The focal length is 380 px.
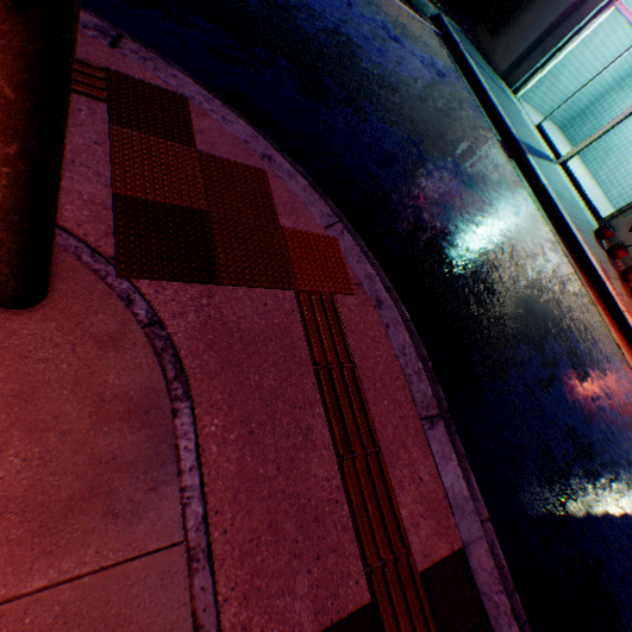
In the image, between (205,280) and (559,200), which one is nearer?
(205,280)

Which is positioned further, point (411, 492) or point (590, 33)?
point (590, 33)

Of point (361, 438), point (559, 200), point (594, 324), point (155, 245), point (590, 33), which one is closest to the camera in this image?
point (155, 245)

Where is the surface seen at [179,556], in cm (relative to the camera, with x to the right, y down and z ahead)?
(-51, 89, 146)

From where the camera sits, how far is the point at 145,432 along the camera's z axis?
5.17 feet

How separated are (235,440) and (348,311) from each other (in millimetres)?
1159

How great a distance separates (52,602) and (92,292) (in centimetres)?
112

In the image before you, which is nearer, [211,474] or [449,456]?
[211,474]

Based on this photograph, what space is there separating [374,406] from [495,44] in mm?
11613

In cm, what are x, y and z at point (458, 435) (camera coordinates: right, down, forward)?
(110, 91, 294)

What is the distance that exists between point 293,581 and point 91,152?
7.50 feet

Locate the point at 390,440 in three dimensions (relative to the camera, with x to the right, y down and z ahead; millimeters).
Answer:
(443, 736, 2261)

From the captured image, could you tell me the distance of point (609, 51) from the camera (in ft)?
30.7

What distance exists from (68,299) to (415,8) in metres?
10.9

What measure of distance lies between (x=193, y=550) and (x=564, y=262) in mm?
7070

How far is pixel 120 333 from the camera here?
5.55 ft

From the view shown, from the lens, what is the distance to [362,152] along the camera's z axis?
414cm

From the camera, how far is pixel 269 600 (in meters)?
1.55

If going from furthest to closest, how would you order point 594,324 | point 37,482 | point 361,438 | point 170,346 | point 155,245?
point 594,324 → point 361,438 → point 155,245 → point 170,346 → point 37,482

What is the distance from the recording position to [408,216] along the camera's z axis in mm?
4081

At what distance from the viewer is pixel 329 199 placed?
3.38 meters

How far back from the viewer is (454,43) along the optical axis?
886cm

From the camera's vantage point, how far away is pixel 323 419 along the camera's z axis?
207 cm
